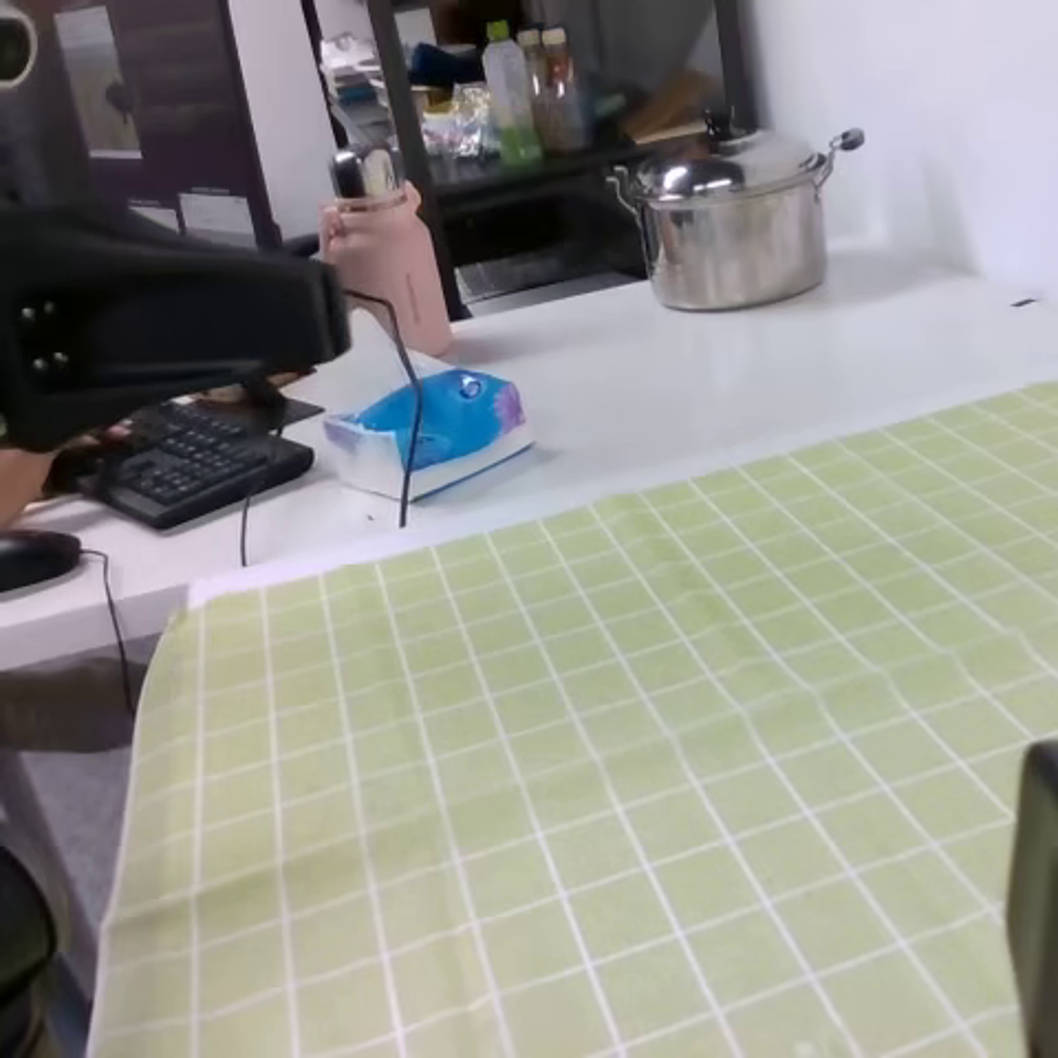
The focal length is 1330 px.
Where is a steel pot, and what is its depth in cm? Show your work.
Position in the image: (728, 208)
Opposite edges: (737, 137), (737, 307)
Apparent size = 307 - 137 = 170 px
True size ≈ 18.6 cm
Depth = focal length × true size / apparent size = 1330 × 18.6 / 170 = 145.5 cm
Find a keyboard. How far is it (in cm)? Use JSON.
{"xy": [192, 461], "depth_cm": 115.0}
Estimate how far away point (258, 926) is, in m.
0.602
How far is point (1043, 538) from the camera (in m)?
0.836
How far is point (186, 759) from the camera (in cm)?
74.0
